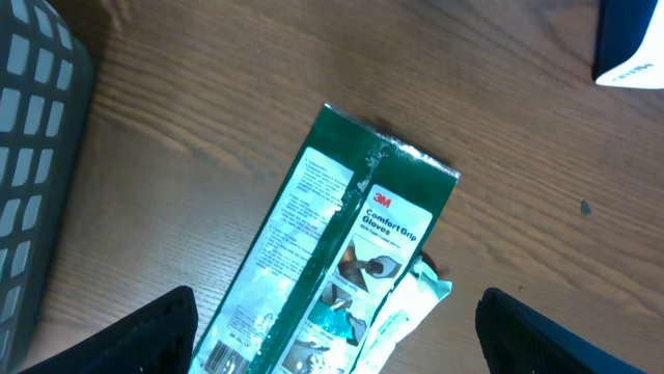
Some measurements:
> How far does the camera sit from the packet @ <365, 190>?
1: 78.0cm 2: 48.3cm 3: 18.5cm 4: 29.9cm
4
> hand lined up w/ the packet @ <365, 190> to within 5.1cm?
1: Yes 2: No
2
